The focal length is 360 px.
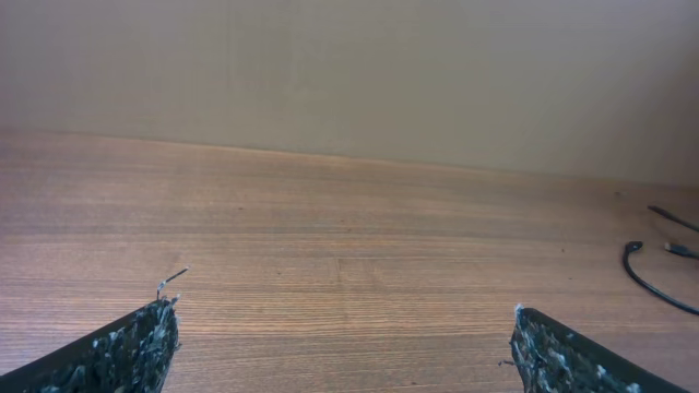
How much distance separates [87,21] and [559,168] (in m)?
0.851

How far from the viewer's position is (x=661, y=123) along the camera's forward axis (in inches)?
27.61

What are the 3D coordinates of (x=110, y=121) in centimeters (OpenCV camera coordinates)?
(-38.1, -12.1, 55.8)

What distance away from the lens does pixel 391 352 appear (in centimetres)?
29.6

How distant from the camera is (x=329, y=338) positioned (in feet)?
0.975

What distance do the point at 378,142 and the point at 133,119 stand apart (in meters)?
0.406

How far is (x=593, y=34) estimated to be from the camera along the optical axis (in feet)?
1.947

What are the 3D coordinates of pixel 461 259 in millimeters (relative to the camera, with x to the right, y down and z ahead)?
(134, 74, 427)

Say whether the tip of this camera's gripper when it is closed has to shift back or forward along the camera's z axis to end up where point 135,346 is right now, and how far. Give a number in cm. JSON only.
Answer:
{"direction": "back", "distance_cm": 1.8}

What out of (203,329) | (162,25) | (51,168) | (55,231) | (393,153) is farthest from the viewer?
(393,153)

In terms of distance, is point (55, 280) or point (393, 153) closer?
point (55, 280)

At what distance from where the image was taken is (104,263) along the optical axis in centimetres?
33.0

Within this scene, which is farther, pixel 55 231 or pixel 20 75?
pixel 20 75

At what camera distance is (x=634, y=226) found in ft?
1.904

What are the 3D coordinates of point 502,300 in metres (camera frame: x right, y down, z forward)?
(0.162, 0.109, 0.374)

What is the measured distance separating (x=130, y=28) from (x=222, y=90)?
144 millimetres

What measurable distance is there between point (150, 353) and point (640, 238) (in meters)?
0.686

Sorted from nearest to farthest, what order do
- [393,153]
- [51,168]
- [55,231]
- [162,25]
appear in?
[55,231], [51,168], [162,25], [393,153]

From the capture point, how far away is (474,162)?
27.16 inches

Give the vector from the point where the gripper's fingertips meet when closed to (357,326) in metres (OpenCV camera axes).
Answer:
(0.007, 0.081, 0.218)

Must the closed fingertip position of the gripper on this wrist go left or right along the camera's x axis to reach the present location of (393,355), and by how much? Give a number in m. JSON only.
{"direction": "right", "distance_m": 0.037}

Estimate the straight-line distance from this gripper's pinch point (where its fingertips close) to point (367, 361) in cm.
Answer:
21.4

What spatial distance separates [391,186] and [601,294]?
307 mm

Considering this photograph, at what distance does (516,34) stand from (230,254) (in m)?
0.554

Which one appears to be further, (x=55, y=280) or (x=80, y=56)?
(x=80, y=56)

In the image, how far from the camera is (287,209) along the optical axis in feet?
1.510

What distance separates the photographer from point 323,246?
0.405 meters
